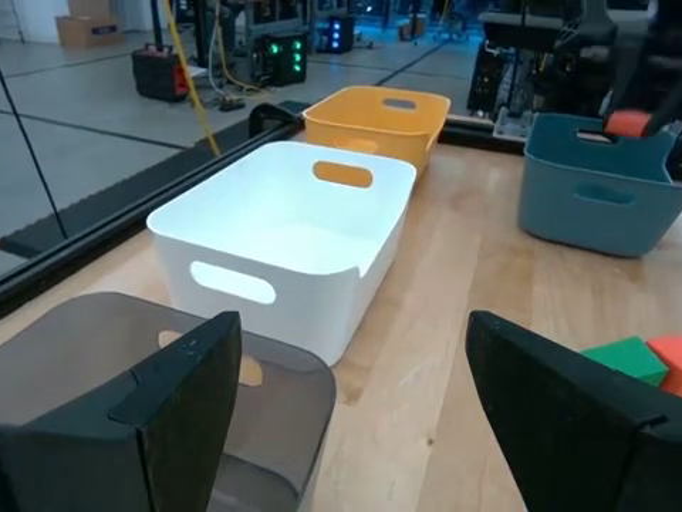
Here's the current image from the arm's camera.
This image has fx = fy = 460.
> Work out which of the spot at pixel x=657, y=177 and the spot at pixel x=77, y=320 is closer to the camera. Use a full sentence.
Between the spot at pixel x=657, y=177 and the spot at pixel x=77, y=320, the one more in the foreground is the spot at pixel x=77, y=320.
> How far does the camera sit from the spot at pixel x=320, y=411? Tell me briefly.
The spot at pixel x=320, y=411 sits 17.7 cm from the camera.
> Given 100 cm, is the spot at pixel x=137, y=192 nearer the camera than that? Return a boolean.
False
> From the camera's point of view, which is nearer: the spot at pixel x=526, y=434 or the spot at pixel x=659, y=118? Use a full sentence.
From the camera's viewpoint, the closer of the spot at pixel x=526, y=434 and the spot at pixel x=659, y=118 is the spot at pixel x=526, y=434.
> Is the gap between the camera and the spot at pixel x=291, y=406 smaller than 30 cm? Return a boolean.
True
